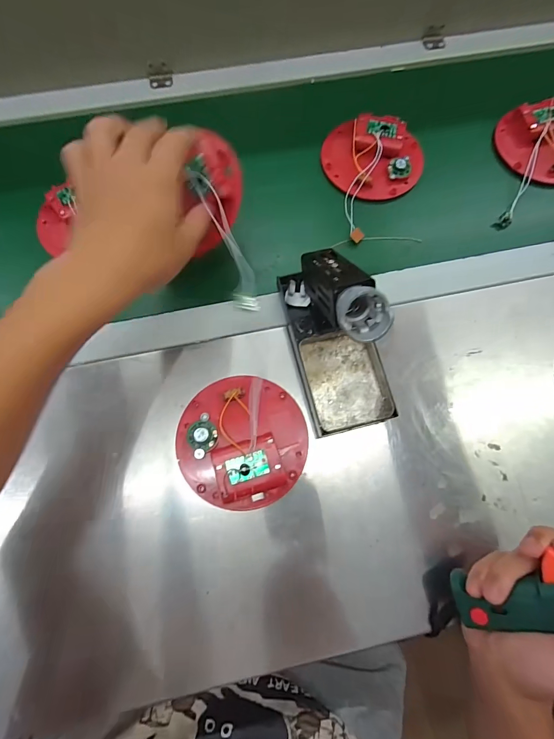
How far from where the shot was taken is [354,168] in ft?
1.42

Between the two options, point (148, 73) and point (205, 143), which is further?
point (148, 73)

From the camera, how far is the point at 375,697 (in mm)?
378

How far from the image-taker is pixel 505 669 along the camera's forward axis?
256 mm

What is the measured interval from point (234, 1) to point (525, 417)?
2.069 feet

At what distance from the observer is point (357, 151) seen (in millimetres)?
438

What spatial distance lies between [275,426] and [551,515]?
27.1cm

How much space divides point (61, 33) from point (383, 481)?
75.3cm

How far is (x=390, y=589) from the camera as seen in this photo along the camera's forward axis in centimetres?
55.6

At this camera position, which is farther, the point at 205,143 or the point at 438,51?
the point at 438,51

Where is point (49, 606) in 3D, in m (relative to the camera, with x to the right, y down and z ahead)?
(-0.243, 0.253, 0.384)

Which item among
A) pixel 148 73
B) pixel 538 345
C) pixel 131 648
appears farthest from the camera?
pixel 148 73

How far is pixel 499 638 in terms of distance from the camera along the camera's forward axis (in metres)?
0.26

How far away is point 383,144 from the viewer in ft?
1.42

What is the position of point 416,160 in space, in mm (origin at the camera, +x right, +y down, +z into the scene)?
(174, -262, 449)

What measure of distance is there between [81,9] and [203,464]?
1.779ft

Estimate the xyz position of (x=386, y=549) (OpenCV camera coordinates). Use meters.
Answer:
(0.176, 0.288, 0.577)

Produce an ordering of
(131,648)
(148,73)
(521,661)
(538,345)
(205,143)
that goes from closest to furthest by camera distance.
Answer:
(521,661) → (205,143) → (538,345) → (131,648) → (148,73)

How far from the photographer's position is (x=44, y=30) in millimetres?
426

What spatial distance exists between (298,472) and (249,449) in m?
0.05

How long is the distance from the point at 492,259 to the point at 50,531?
0.58 m

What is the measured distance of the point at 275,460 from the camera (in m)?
0.32
